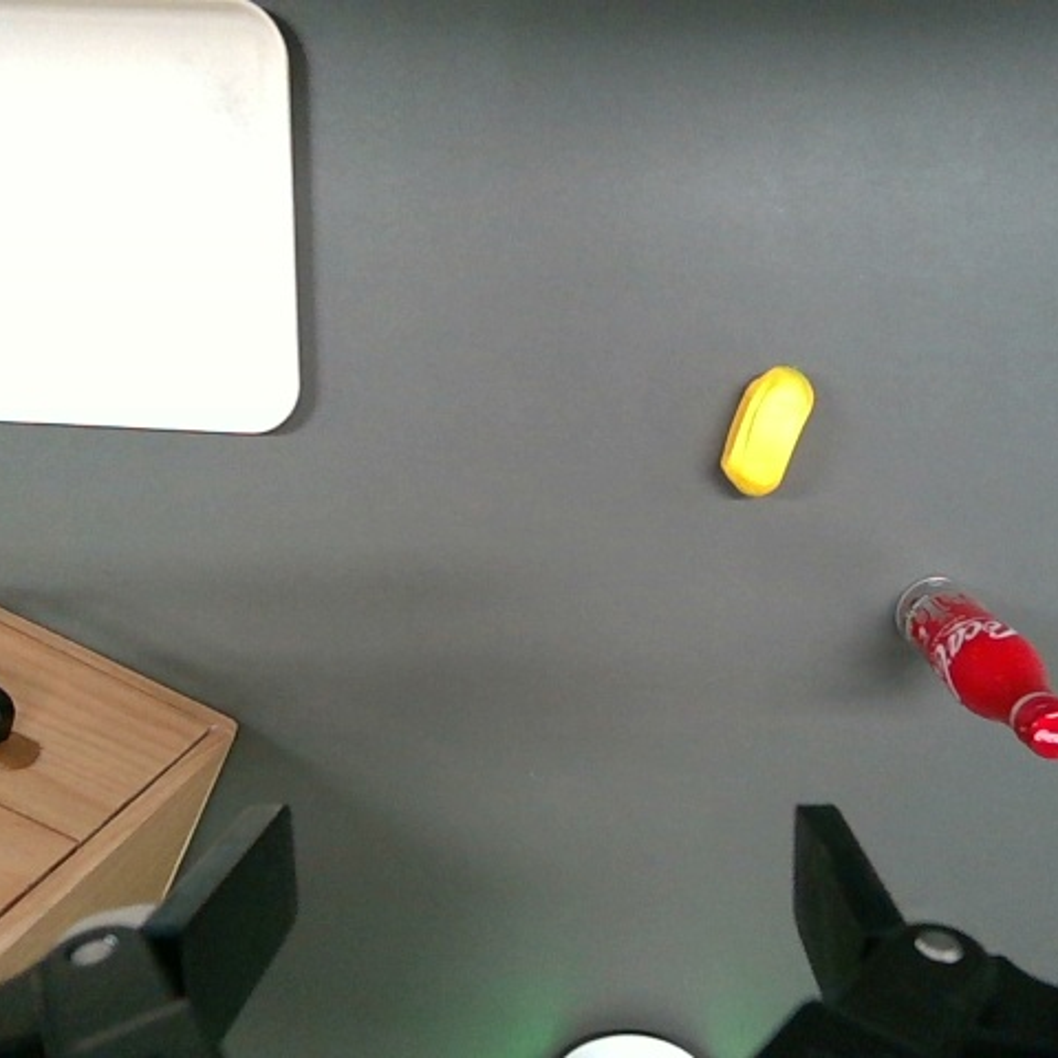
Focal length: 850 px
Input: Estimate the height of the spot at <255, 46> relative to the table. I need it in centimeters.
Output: About 0.0 centimeters
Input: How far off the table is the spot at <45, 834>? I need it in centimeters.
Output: About 17.2 centimeters
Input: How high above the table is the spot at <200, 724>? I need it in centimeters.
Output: About 2.6 centimeters
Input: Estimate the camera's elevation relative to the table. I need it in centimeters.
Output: About 56.9 centimeters
